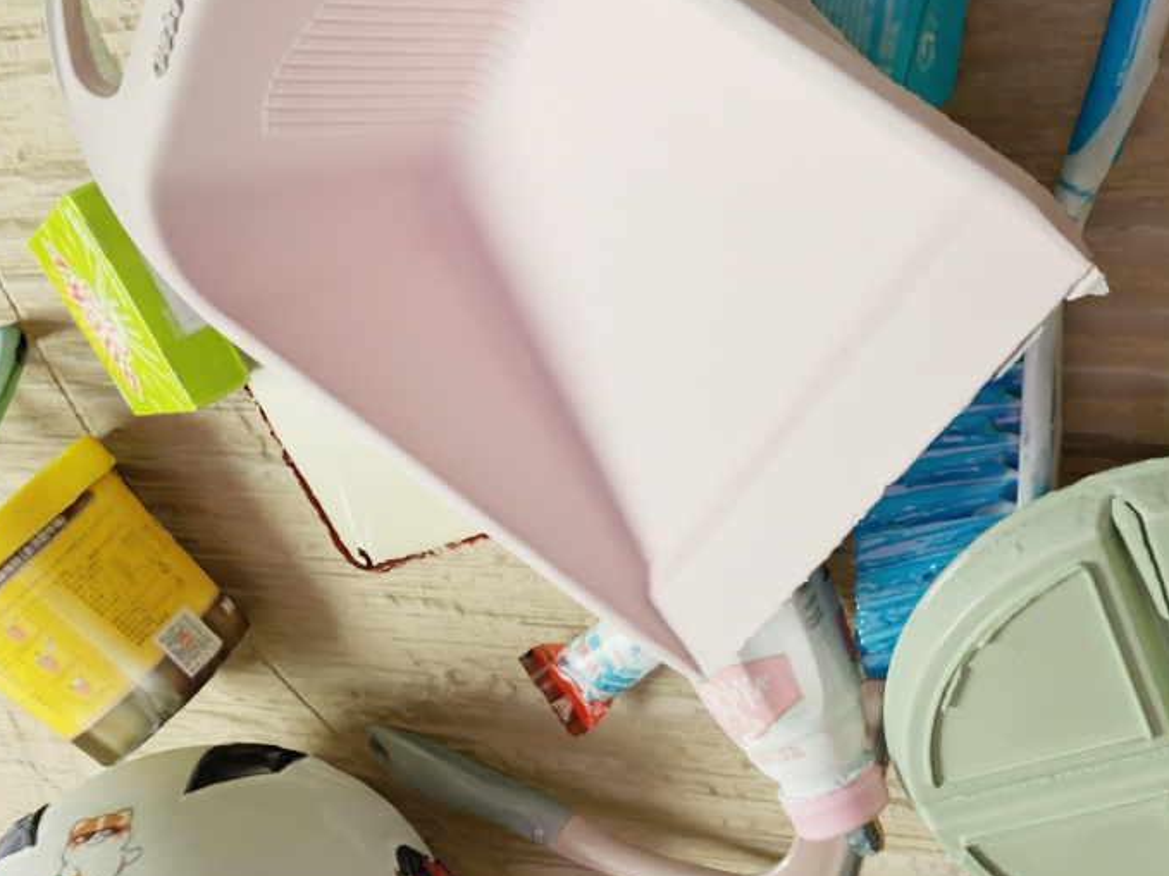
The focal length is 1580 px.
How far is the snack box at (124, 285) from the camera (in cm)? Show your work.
Opposite edges: (47, 215), (211, 405)
Real span ≈ 9.8 cm
Apparent span = √((211 - 47)² + (405 - 215)²) = 251 px
Distance = focal length × real span / apparent span = 1580 × 9.8 / 251 = 61.7 cm
